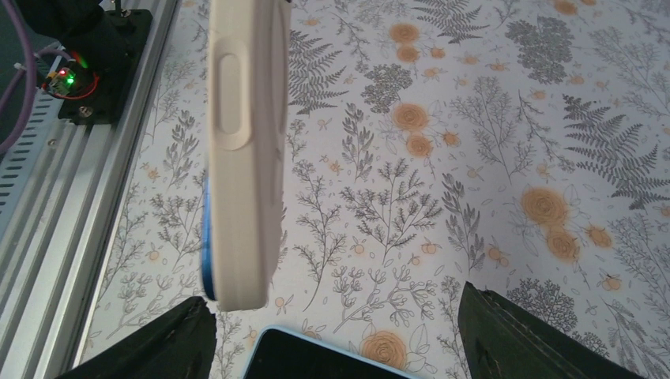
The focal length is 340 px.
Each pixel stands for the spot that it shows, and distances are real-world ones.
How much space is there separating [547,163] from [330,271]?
0.26 meters

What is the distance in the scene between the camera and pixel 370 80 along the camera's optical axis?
0.43 m

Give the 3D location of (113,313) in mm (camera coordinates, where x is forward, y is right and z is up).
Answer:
(311, -207, -112)

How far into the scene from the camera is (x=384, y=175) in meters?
0.37

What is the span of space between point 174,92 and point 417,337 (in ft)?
1.31

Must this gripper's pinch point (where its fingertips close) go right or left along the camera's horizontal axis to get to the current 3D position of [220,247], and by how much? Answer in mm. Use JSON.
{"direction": "left", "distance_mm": 28}

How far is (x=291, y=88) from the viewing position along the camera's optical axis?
16.81 inches

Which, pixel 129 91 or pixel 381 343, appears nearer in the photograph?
pixel 381 343

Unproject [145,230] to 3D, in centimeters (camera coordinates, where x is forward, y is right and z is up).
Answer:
(34.7, -19.6, -4.0)

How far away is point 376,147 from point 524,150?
0.17 meters

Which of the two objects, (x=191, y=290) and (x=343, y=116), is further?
(x=343, y=116)

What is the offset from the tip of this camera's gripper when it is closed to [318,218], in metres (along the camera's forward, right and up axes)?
(0.252, -0.021, 0.008)

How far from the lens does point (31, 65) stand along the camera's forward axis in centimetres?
32.7

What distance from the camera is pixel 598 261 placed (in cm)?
32.0

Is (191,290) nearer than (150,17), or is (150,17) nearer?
(191,290)

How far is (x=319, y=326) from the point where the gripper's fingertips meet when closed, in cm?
22.4

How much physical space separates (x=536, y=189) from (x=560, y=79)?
170 mm

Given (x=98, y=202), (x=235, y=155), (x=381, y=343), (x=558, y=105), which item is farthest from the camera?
(x=558, y=105)

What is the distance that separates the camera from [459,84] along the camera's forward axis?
0.42 meters

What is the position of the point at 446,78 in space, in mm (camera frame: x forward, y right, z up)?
(428, 139, 144)

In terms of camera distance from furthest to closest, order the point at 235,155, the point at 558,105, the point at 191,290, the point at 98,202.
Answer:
the point at 558,105 > the point at 98,202 > the point at 191,290 > the point at 235,155

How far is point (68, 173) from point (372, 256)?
13.79 inches

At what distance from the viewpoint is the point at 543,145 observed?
38.0 cm

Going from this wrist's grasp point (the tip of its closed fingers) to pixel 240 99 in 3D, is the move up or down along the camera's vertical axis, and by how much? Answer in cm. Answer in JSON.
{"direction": "up", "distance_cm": 5.6}

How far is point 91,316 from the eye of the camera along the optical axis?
31.0 cm

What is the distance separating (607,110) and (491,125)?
0.14 m

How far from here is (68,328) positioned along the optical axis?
0.30m
